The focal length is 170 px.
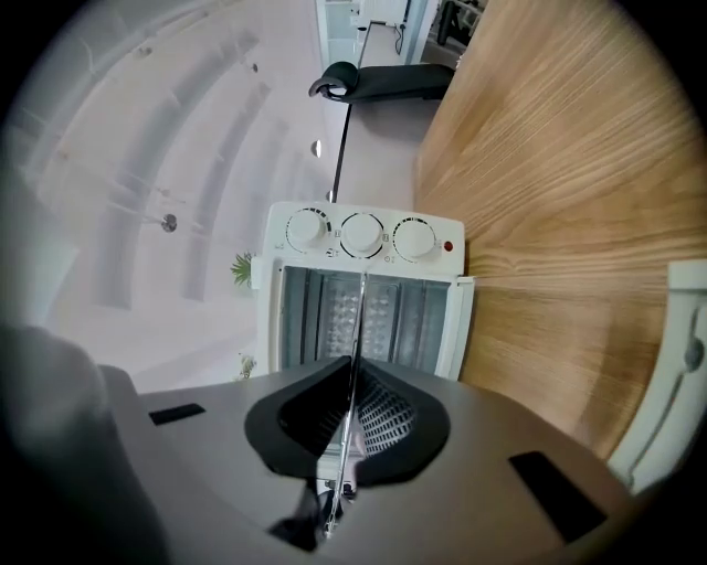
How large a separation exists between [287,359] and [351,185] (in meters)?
0.463

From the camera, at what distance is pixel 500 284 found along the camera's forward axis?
0.143 metres

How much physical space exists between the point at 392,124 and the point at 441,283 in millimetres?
627

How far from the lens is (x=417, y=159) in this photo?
420mm

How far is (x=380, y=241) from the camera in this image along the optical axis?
181mm

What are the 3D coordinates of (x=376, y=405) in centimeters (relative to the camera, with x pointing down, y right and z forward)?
(7.4, 1.3, 8.3)

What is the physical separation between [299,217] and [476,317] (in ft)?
0.780

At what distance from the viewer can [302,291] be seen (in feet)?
0.757

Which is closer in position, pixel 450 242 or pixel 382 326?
pixel 450 242

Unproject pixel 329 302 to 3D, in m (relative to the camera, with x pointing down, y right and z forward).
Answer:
(0.064, -0.061, 0.416)

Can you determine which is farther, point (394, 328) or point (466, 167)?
point (394, 328)

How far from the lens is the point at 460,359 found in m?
0.172

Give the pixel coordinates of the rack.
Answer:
(359, 321)

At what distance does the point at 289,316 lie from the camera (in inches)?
7.99

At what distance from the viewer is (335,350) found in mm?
411

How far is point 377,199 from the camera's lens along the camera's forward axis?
1.488 ft

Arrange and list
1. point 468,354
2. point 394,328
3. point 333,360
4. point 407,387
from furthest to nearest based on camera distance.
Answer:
point 394,328, point 468,354, point 333,360, point 407,387

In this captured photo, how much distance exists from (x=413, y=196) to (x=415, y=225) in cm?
34.0
